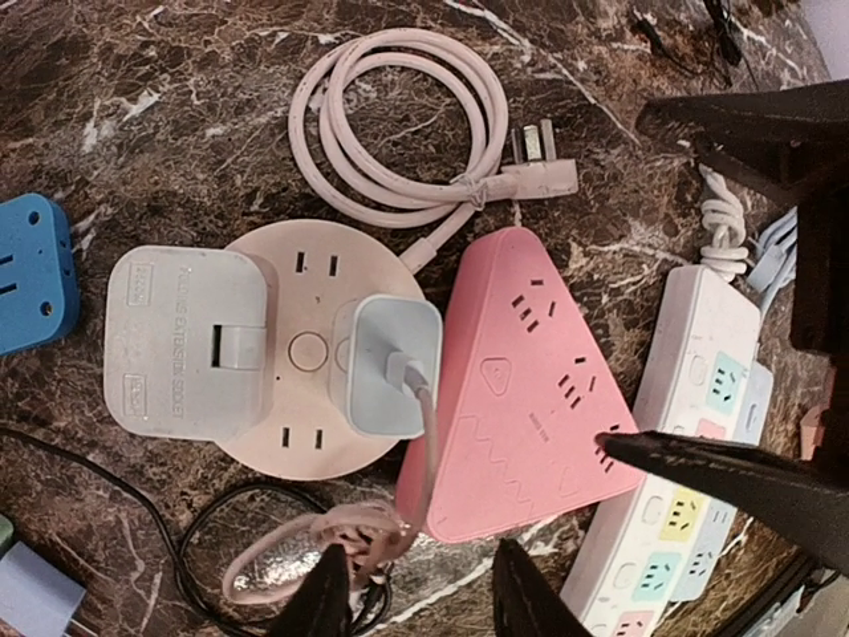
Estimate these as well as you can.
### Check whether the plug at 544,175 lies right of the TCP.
Yes.

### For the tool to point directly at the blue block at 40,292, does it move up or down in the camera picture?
Up.

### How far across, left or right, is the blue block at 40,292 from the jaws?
158 mm to the left.

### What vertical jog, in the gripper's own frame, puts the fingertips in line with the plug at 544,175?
68 mm up.

